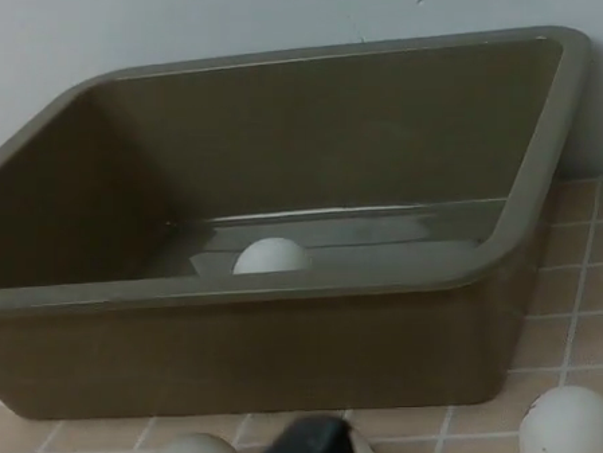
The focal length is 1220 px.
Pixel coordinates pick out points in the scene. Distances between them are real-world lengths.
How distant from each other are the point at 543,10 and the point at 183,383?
0.852 feet

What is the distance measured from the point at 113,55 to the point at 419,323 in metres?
0.324

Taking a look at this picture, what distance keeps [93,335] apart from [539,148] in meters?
0.204

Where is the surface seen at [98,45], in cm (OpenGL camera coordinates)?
(-11.4, 10.5, -73.3)

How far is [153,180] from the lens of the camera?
734 mm

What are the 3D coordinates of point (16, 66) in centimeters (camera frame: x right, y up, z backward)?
(-16.4, 9.5, -76.3)

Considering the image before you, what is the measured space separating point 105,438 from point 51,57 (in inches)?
10.25

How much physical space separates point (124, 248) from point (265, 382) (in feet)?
0.647

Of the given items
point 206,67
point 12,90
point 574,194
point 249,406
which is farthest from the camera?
point 12,90

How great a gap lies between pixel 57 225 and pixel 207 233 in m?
0.088

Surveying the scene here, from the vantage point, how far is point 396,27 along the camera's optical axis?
2.159ft

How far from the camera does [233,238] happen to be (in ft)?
2.332

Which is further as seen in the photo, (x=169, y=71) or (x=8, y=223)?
(x=169, y=71)

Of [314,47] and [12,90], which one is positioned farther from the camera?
[12,90]

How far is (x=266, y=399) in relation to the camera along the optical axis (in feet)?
1.820

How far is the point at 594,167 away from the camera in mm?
665

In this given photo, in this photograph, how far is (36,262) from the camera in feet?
2.160

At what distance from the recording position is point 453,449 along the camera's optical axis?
0.505 meters

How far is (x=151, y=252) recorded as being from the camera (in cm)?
72.6

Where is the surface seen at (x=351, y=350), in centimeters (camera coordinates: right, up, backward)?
(2.0, -5.1, -51.0)

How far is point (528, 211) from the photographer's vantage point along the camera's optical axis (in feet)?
1.548

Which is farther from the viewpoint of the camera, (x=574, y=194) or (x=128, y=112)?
(x=128, y=112)

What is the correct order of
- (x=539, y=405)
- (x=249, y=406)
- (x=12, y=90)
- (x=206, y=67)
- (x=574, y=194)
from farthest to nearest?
1. (x=12, y=90)
2. (x=206, y=67)
3. (x=574, y=194)
4. (x=249, y=406)
5. (x=539, y=405)
